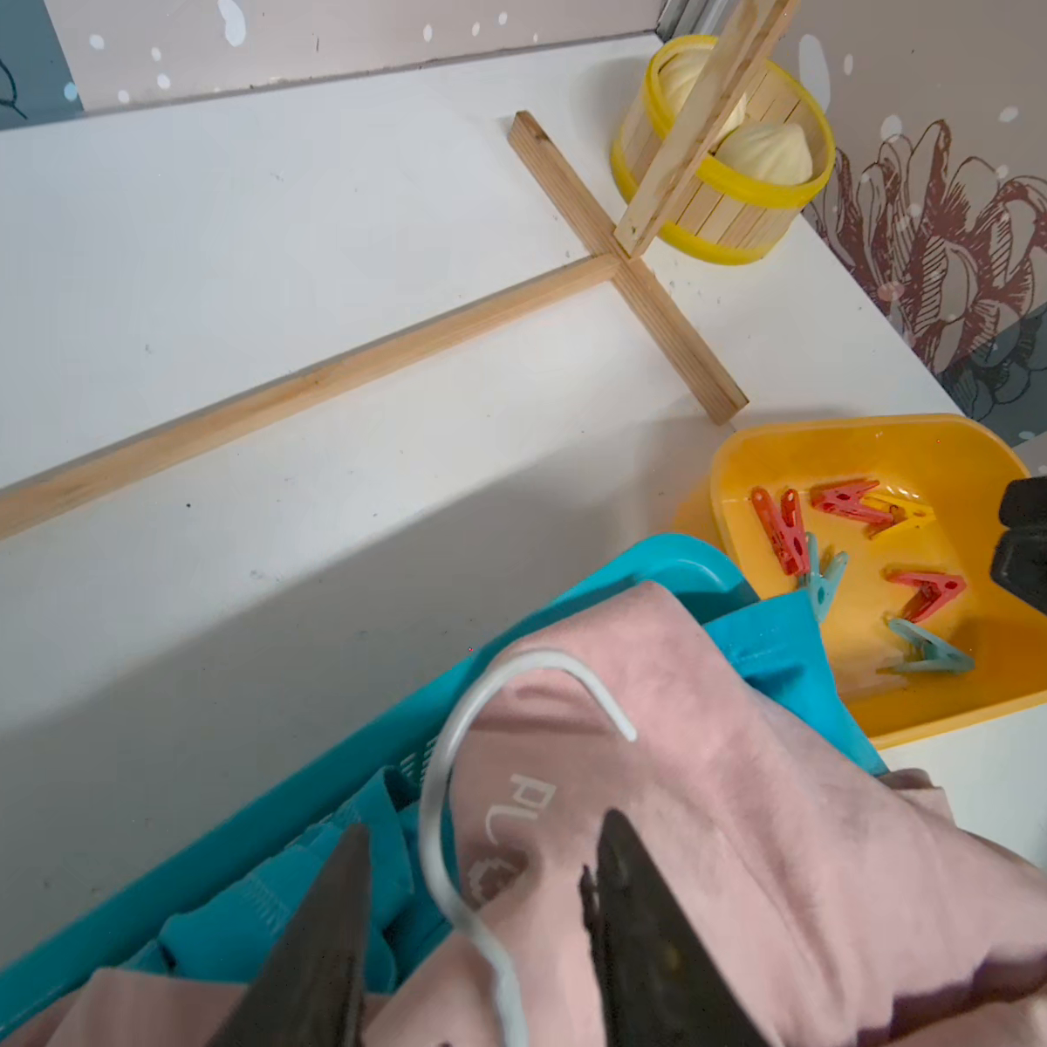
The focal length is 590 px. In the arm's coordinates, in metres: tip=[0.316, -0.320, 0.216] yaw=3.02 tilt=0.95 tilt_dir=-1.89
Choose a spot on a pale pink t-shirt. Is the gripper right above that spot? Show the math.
Pale pink t-shirt: pixel (774, 814)
Going straight down, the gripper lands at: (414, 835)
Error right in the image ≈ 0.111 m
Error up in the image ≈ 0.004 m
Image right, in the arm's axes = (cos(yaw), sin(yaw)) = (cos(3.02), sin(3.02)) = (-0.993, 0.121)
Image up, in the arm's axes = (-sin(yaw), cos(yaw)) = (-0.121, -0.993)
Move = error right × image right + error up × image up = 0.111 × (-0.993, 0.121) + 0.004 × (-0.121, -0.993) = (-0.111, 0.009) m
New position = tip + move = (0.316, -0.320) + (-0.111, 0.009) = (0.205, -0.311) m
Length of the move = √((-0.111)² + 0.009²) = 0.111 m
Lined up (within 0.02 m)? 0.111 ≥ 0.02, so no
